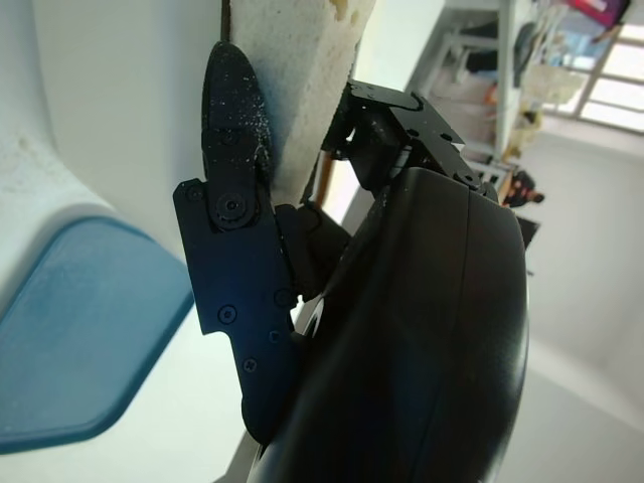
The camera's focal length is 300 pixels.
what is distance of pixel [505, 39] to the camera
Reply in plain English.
From the lens, pixel [505, 39] is about 102.8 cm away.
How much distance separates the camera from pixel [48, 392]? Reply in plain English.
The camera sees pixel [48, 392] at a depth of 28.4 cm.
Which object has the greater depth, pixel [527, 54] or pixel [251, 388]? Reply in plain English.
Of the pair pixel [527, 54] and pixel [251, 388], the one farther out is pixel [527, 54].
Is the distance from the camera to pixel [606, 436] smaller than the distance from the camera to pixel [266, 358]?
no
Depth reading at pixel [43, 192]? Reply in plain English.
In this image, the depth of pixel [43, 192] is roughly 22.0 cm.
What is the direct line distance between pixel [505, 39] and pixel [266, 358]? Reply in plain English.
Pixel [505, 39] and pixel [266, 358] are 137.2 cm apart.
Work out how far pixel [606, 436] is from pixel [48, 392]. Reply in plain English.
The direct distance between pixel [606, 436] and pixel [48, 392] works out to 357.3 cm.
